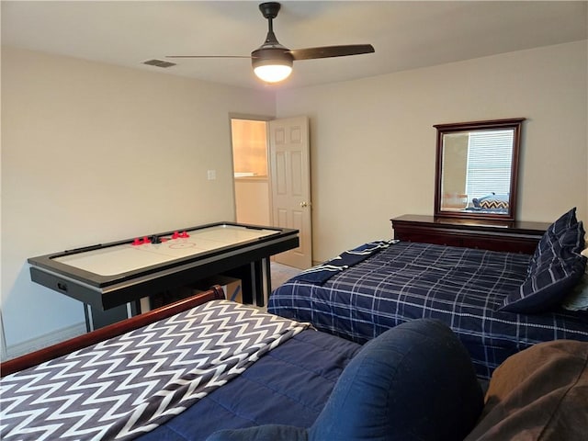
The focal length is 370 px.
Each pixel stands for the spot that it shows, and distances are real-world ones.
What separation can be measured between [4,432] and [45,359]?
43 cm

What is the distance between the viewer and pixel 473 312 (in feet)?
6.07

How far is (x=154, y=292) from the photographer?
95.5 inches

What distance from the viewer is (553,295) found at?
1.67 m

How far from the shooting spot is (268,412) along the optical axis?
1.18 metres

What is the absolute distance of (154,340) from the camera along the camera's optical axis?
1.60 m

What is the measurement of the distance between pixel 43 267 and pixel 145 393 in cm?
193

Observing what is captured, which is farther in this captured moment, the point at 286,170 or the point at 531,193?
the point at 286,170

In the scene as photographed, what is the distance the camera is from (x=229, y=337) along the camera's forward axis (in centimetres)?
162

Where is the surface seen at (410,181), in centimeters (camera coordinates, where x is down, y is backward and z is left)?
(-44, -417, -131)

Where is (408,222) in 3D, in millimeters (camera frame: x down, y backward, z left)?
(24, -3805, -1176)

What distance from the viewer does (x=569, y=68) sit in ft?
10.6

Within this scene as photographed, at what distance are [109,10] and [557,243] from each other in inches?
117

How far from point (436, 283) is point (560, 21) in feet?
7.16

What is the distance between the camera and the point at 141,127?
3.69 m

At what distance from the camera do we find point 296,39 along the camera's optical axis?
9.35 feet

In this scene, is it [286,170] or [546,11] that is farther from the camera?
[286,170]

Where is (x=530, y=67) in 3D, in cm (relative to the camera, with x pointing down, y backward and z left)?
(-140, -339, -217)

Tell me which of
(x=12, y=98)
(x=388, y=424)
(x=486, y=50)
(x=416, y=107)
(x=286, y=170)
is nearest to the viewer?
(x=388, y=424)

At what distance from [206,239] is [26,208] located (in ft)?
4.78

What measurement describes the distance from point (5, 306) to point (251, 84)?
331cm

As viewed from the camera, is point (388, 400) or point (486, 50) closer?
point (388, 400)

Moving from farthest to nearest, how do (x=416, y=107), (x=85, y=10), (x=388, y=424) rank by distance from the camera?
1. (x=416, y=107)
2. (x=85, y=10)
3. (x=388, y=424)
